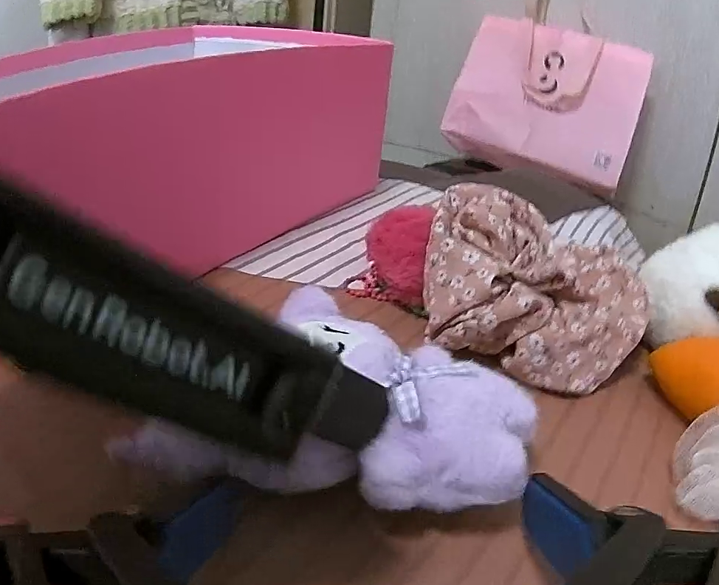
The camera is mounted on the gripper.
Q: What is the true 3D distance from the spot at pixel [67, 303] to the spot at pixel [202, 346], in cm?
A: 2.3 centimetres.
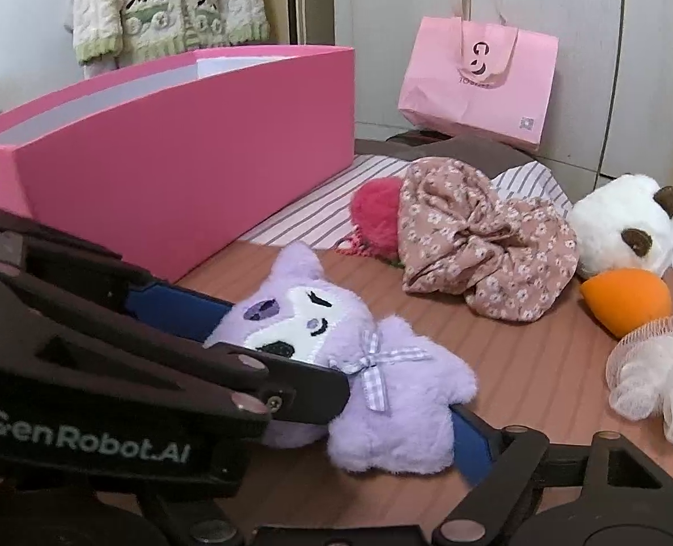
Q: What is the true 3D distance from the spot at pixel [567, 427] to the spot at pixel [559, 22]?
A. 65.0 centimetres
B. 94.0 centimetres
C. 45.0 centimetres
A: B. 94.0 centimetres
